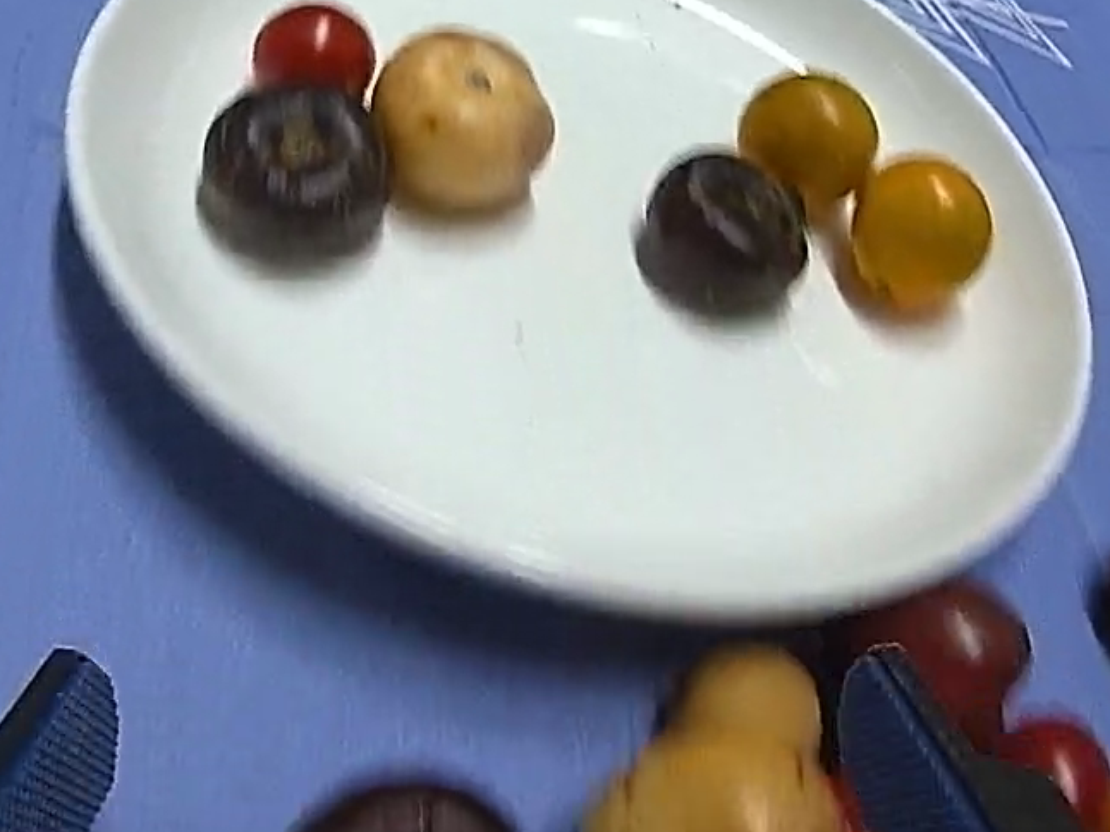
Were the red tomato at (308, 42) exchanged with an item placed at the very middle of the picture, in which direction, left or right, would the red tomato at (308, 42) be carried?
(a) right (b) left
(a)
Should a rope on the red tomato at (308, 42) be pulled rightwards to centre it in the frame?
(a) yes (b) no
(a)
